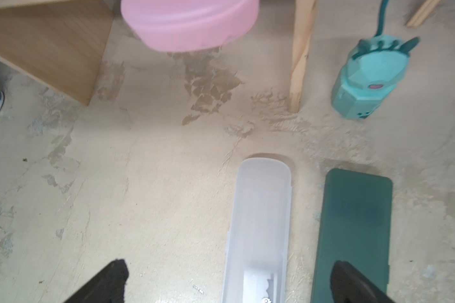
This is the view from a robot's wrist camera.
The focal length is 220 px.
Question: Is the direct distance between the green case at x=355, y=217 and the gripper's fingertips over 140 mm? Reply YES or NO.
Answer: YES

Question: Can you tell me whether the gripper should move up or down in the image to get closer to the teal toy at x=372, y=72?
Answer: up

Question: Horizontally speaking, would a leftward step take the gripper toward the teal toy at x=372, y=72? Reply YES or NO.
Answer: NO

Question: If the gripper moves 100 mm straight forward, do its fingertips undershoot the position level with the teal toy at x=372, y=72? Reply YES or NO.
Answer: YES

